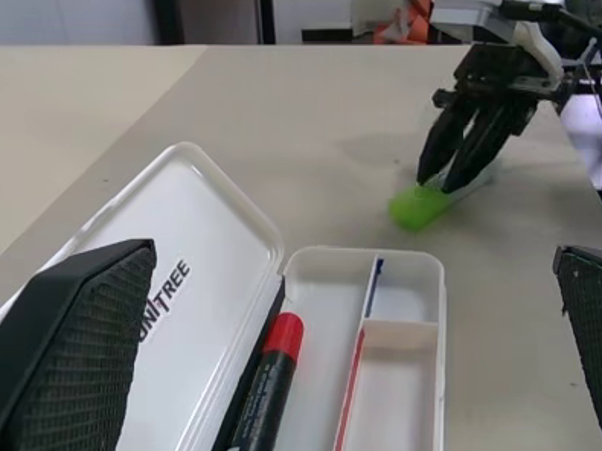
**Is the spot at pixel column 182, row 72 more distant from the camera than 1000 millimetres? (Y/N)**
N

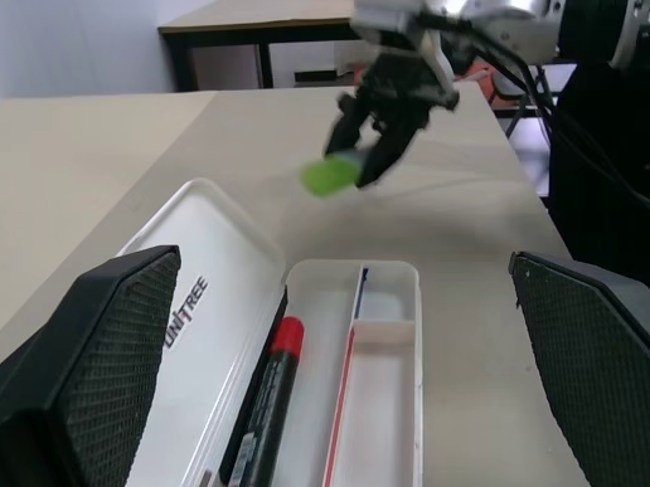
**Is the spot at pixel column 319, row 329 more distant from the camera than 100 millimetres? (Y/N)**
Y

